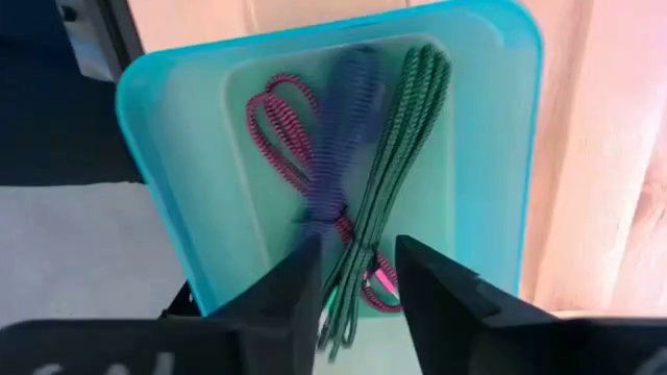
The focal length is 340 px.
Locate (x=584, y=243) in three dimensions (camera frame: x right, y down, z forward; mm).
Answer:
(145, 31, 193)

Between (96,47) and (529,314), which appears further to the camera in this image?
(96,47)

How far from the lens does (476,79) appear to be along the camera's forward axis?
0.15 m

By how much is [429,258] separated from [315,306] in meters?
0.03

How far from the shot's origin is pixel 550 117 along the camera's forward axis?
6.47 inches

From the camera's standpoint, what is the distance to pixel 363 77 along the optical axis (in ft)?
0.47

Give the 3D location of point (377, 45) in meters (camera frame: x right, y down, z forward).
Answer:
(0.020, -0.063, 0.147)

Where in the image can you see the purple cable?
(339,135)

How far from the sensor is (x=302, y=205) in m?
0.19

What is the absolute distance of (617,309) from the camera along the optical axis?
21.1 cm

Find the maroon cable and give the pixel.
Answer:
[277, 131]

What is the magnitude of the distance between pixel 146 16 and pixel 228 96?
5.2cm

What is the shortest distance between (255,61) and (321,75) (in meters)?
0.03

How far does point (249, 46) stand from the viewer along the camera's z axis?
5.68 inches

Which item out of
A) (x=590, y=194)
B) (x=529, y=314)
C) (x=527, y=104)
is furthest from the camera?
(x=590, y=194)

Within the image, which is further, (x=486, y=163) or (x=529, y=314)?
(x=486, y=163)

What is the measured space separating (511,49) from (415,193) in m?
0.08

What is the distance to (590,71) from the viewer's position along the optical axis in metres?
0.15

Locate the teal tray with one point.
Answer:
(156, 156)

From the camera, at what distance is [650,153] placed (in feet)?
0.55
